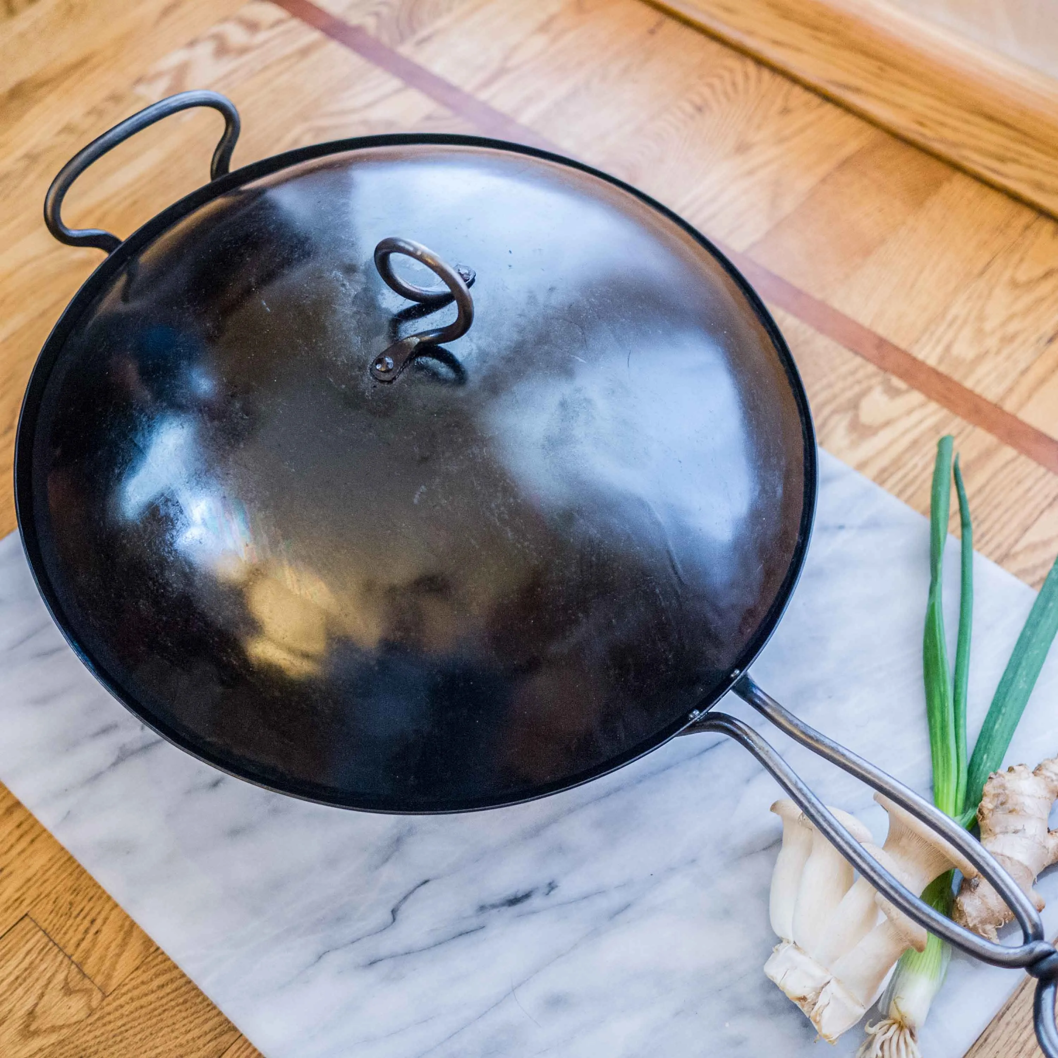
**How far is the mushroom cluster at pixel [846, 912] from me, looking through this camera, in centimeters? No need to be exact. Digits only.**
73

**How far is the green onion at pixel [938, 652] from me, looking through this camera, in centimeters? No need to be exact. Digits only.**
79

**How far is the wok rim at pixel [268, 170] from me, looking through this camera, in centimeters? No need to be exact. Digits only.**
75

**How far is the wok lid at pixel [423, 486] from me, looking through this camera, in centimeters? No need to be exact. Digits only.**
63

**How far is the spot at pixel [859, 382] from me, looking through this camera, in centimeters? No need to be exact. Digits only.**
93

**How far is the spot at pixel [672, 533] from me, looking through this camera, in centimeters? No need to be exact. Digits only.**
66

